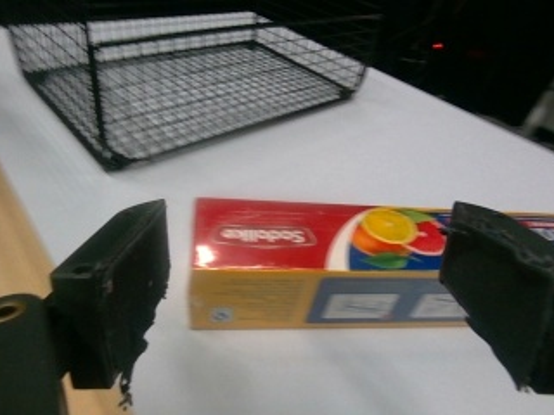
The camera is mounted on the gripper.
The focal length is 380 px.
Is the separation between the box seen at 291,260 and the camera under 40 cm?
yes

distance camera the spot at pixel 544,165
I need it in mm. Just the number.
428

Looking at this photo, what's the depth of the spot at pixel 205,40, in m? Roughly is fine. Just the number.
0.54

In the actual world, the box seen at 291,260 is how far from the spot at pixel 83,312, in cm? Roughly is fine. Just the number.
13

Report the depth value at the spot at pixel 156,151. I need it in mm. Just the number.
323

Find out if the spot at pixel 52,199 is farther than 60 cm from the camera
no

